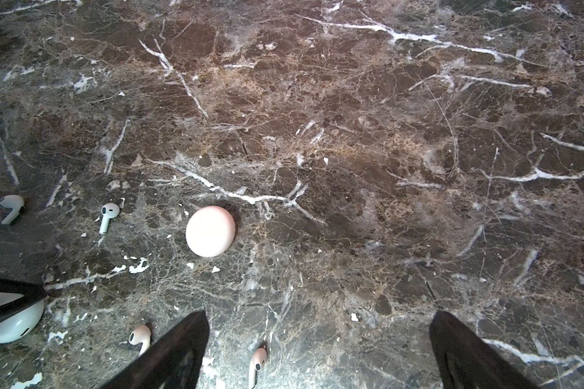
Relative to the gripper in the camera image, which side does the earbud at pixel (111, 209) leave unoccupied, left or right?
Right
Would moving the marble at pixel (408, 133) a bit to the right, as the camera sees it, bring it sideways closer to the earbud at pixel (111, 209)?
No
